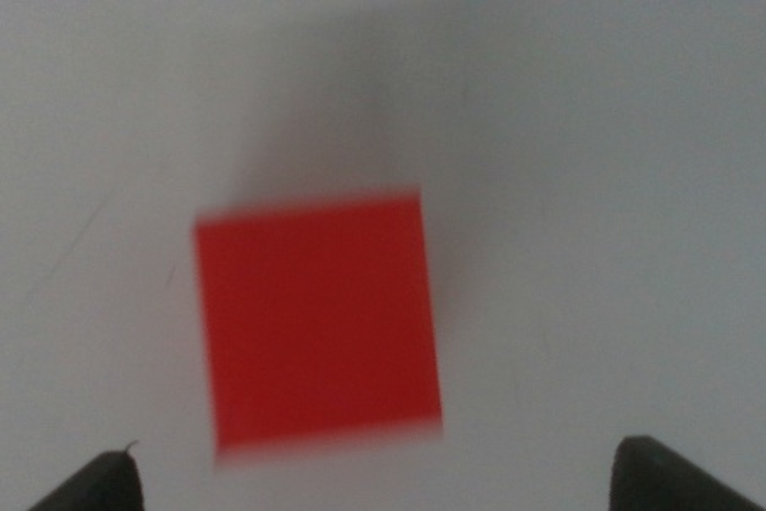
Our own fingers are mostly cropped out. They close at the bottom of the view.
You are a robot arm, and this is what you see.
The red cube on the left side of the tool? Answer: Yes.
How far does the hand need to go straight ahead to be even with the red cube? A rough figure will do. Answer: 0.05 m.
